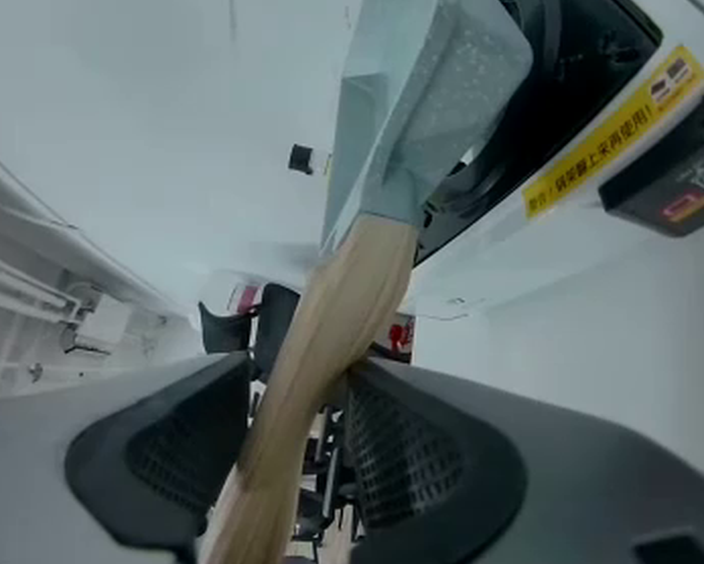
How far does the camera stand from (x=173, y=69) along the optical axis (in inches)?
12.92

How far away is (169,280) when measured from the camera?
2.017 m

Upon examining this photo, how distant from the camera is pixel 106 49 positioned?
0.925 ft

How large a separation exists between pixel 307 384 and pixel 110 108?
0.646 m

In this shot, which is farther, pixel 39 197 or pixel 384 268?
pixel 39 197

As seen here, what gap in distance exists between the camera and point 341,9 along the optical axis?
0.245 meters

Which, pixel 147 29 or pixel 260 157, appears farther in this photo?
pixel 260 157

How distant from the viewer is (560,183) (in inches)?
4.26

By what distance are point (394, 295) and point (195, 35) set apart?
1.368 feet

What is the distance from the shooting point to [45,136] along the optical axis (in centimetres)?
50.5

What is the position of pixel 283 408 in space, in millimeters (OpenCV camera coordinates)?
(-21, 42, 98)

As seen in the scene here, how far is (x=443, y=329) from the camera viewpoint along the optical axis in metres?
0.345

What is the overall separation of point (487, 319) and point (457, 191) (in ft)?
0.465

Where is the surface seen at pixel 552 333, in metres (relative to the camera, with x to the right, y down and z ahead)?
(0.133, 0.038, 0.194)

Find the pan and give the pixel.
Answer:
(427,74)

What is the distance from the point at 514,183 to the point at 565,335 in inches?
4.47

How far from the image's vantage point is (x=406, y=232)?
9.4 centimetres

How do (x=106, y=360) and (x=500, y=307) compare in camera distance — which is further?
(x=106, y=360)
